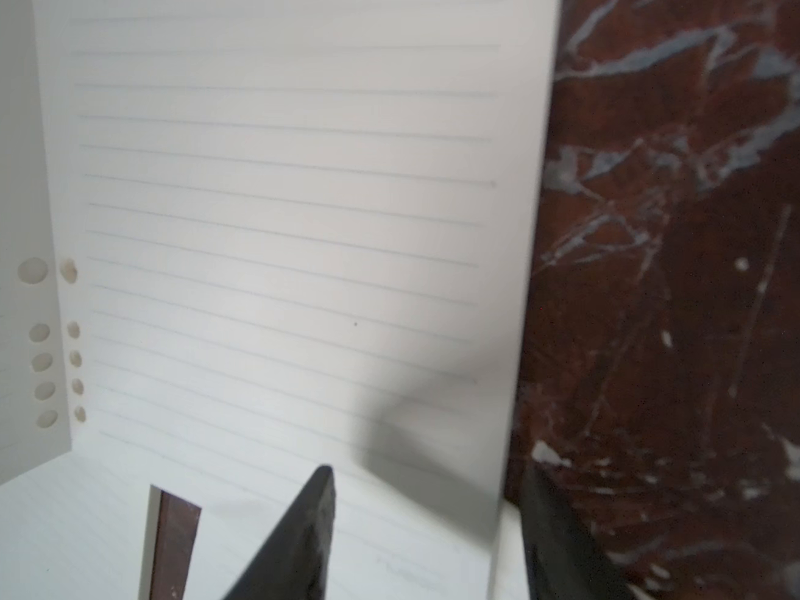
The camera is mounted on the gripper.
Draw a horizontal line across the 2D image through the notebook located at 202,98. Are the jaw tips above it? no
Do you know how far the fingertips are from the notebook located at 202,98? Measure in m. 0.102 m
